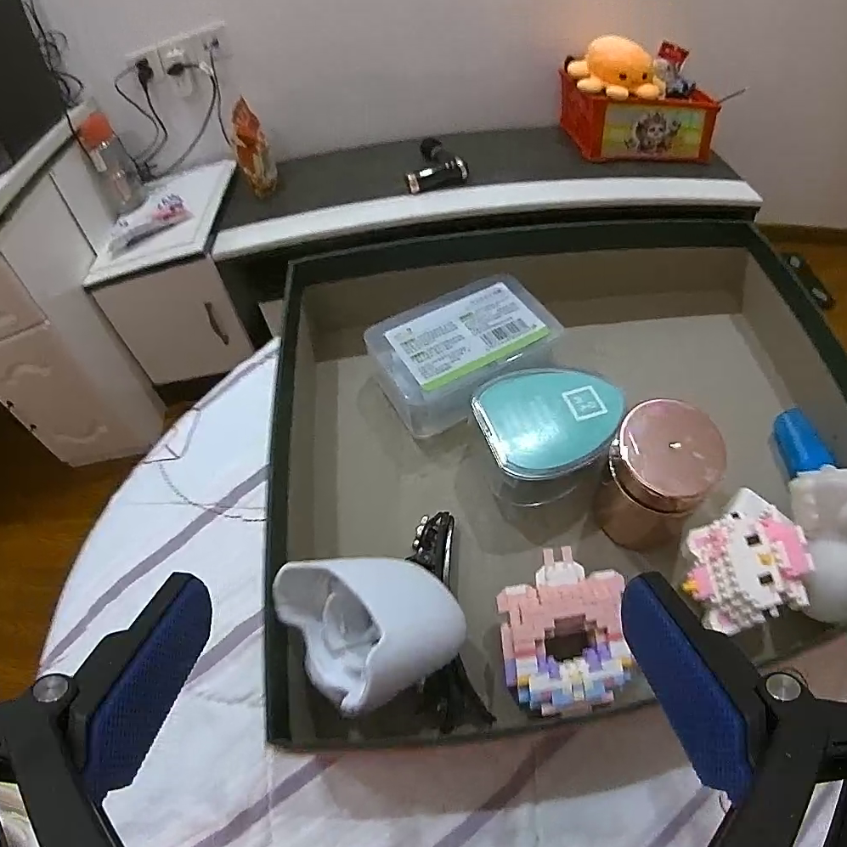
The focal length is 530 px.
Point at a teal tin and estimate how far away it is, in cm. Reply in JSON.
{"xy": [549, 424], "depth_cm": 21.5}
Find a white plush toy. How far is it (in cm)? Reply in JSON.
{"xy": [837, 505], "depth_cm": 15.6}
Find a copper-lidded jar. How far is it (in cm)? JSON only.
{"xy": [667, 458], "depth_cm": 17.8}
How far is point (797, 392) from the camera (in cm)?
23.4
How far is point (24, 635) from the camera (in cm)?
92.0
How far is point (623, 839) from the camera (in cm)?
14.5
